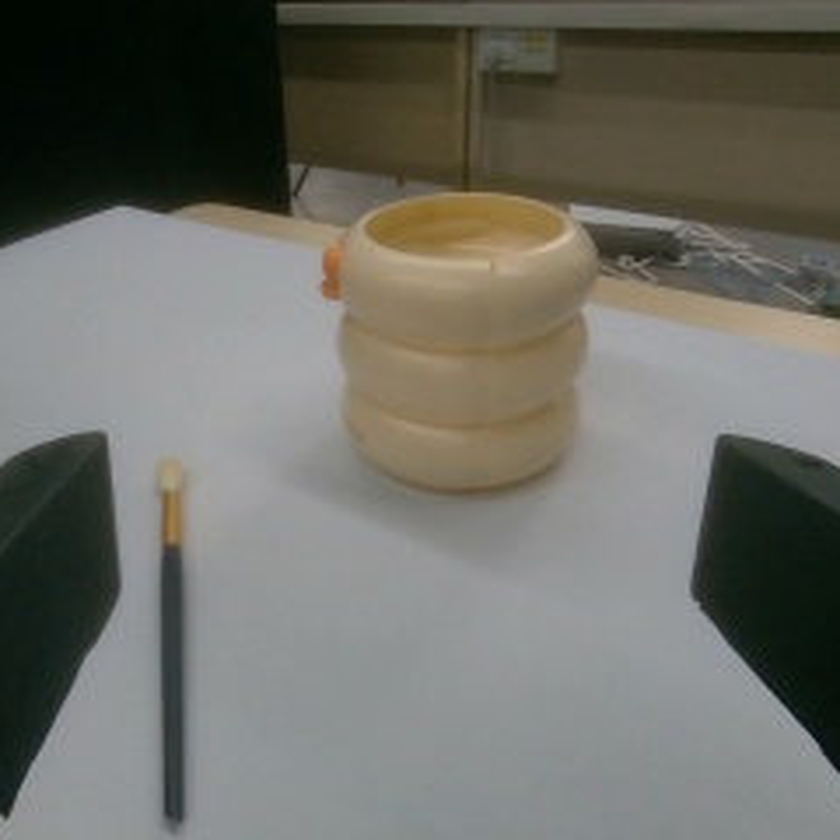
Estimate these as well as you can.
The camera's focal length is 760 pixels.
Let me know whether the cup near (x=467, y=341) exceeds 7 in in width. no
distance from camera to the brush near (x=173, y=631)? Its depth is about 10.2 in.
